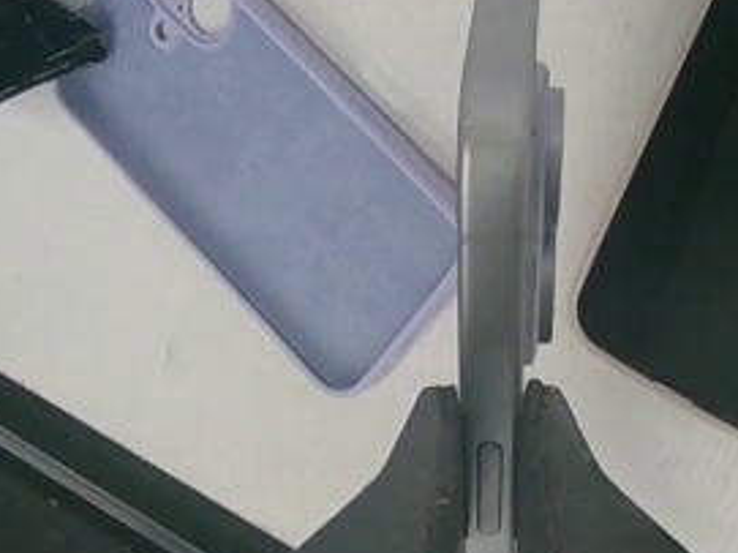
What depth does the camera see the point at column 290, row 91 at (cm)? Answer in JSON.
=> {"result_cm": 32.7}
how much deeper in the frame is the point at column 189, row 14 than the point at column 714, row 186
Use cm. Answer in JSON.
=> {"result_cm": 8.6}
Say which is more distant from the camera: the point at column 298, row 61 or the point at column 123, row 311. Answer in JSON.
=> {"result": "point at column 123, row 311"}
